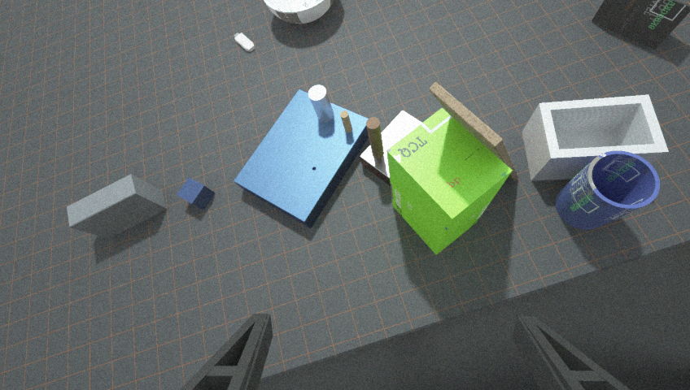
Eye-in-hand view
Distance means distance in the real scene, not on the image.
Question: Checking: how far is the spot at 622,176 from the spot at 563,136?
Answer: 6.9 centimetres

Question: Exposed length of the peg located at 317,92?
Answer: 4.0 centimetres

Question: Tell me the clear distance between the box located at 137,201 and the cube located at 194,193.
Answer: 2.7 centimetres

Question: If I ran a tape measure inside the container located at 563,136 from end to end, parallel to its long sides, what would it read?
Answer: 7.2 centimetres

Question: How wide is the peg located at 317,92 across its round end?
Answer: 1.8 centimetres

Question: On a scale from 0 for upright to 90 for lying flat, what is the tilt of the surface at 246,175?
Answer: 90 degrees

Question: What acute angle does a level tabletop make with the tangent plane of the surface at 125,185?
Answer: 0 degrees

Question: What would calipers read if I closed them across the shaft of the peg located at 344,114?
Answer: 0.8 centimetres

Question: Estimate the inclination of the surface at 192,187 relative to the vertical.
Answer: 90 degrees

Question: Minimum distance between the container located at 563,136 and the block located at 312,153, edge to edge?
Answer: 15.7 centimetres

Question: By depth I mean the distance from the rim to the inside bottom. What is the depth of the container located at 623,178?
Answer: 6.5 centimetres

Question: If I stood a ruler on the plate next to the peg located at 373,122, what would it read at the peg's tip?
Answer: 5.8 centimetres

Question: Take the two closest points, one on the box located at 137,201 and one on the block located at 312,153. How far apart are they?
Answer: 9.3 centimetres

